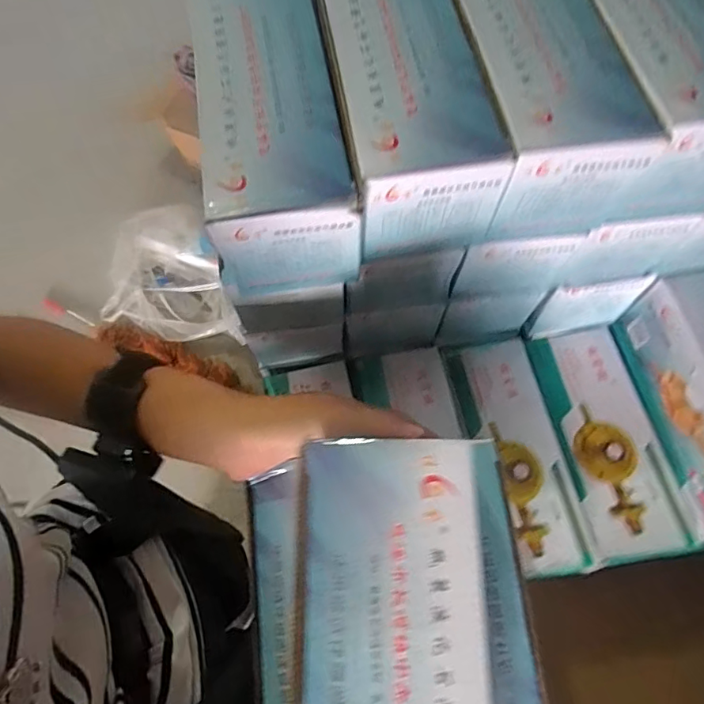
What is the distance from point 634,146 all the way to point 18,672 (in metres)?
0.360

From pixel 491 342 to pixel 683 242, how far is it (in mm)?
158

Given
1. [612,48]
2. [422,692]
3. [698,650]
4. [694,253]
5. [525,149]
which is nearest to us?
[422,692]

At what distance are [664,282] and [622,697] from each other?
0.385 meters

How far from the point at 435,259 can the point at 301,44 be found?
5.85 inches

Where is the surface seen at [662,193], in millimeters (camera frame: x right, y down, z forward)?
(177, -92, 297)

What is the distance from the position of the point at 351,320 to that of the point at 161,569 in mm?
245

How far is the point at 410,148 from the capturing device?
0.787 feet

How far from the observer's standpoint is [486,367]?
448 millimetres

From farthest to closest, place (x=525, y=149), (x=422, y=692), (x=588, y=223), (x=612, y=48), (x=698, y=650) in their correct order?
(x=698, y=650) > (x=588, y=223) > (x=612, y=48) > (x=525, y=149) > (x=422, y=692)

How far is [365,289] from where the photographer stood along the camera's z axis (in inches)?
13.38

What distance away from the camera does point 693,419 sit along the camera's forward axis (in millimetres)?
396

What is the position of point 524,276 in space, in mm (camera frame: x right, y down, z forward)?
(121, -55, 361)

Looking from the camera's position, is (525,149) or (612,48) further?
(612,48)

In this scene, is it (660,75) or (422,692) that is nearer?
(422,692)

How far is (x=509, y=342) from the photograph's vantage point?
0.454 metres

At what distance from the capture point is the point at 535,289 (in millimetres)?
386

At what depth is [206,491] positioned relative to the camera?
0.680 metres

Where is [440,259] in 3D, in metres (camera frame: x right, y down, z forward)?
(0.055, -0.060, 0.320)

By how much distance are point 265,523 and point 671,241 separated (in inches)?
12.66

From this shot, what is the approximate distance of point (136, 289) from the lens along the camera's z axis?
1430 mm

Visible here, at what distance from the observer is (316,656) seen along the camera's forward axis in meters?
0.218

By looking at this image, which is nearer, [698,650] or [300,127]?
[300,127]
